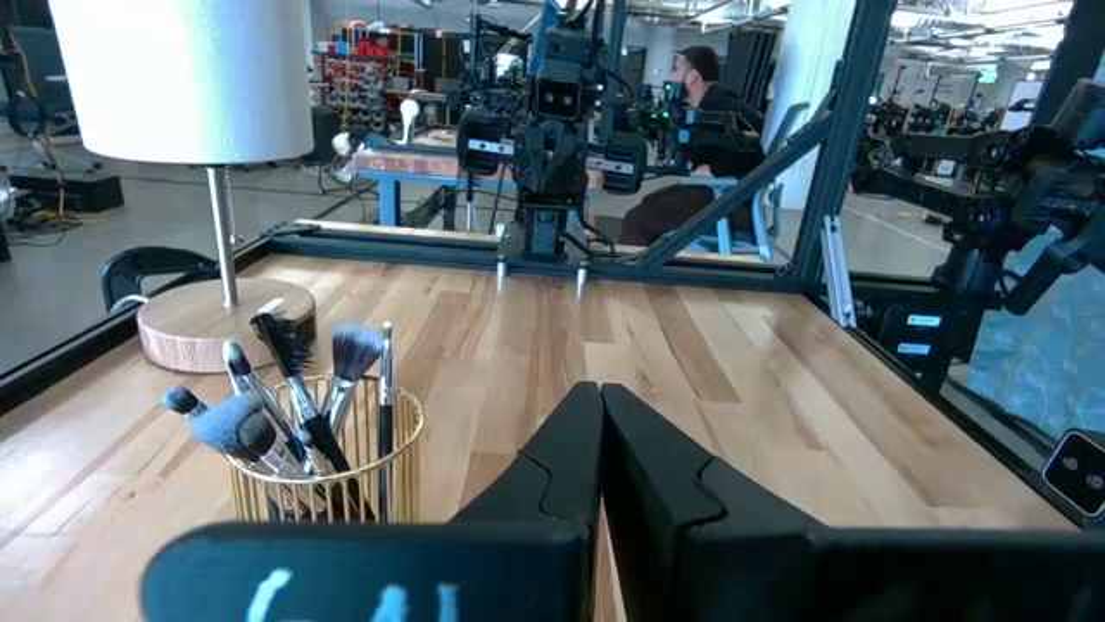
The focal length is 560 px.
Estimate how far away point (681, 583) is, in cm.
6.1
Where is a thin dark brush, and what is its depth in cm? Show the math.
Location: (358, 344)
Edge pixels: (357, 323), (357, 380)
Apparent span = 380 - 323 = 57 px
True span ≈ 2.6 cm
Distance from the camera = focal length · true span / apparent span = 560 · 2.6 / 57 = 25.5 cm
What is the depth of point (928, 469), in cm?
40.4
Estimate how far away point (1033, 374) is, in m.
2.046
